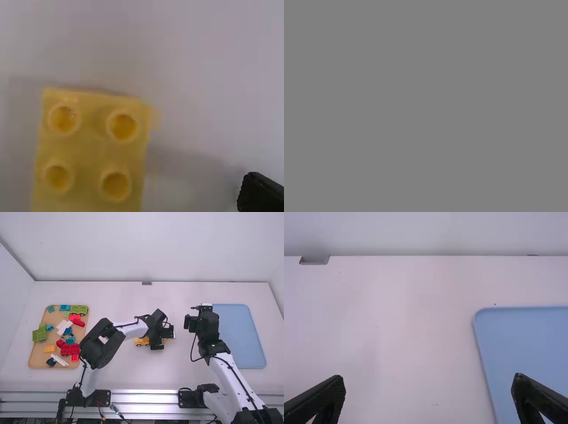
Left/right offset of the yellow block @ x=88, y=163 with respect to the end effector?
Answer:
0.004 m left.
in my own camera frame should I move up or down so I'm pointing straight at the yellow block @ x=88, y=163
Answer:
Up.
